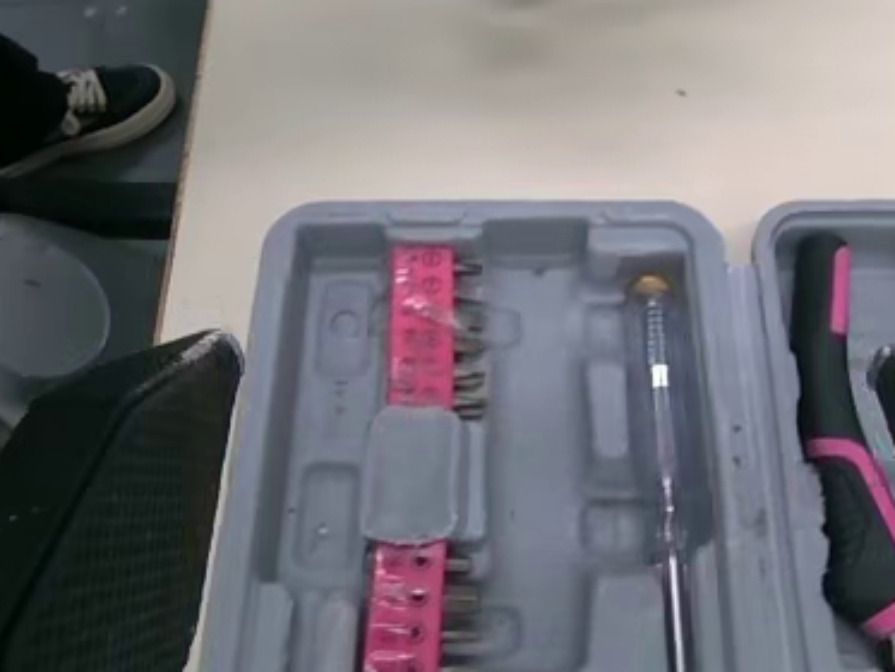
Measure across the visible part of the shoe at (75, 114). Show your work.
Actual size ≈ 9.1 cm
Edges: (63, 74), (86, 152)
Size in pixels = √((86 − 63)² + (152 − 74)²) = 81 px
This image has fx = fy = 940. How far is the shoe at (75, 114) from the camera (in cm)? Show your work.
Depth = focal length × actual size / size in pixels = 940 × 9.1 / 81 = 105.6 cm
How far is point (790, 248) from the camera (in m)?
0.245
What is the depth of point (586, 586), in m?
0.210
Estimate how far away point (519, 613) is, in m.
0.214
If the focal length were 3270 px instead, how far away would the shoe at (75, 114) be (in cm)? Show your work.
Depth = focal length × actual size / size in pixels = 3270 × 9.1 / 81 = 367.4 cm
